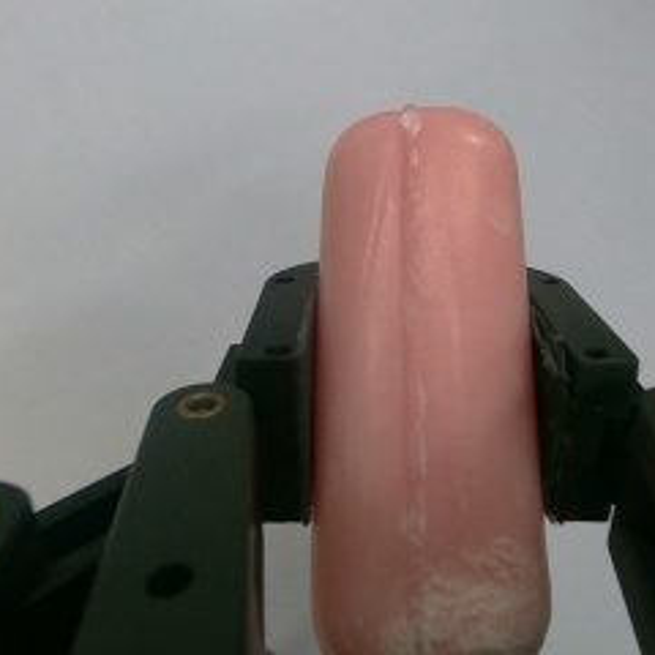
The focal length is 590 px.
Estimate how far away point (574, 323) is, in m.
0.089
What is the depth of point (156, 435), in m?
0.071
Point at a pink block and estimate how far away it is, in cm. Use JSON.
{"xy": [432, 585], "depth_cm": 7.3}
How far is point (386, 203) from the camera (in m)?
0.090
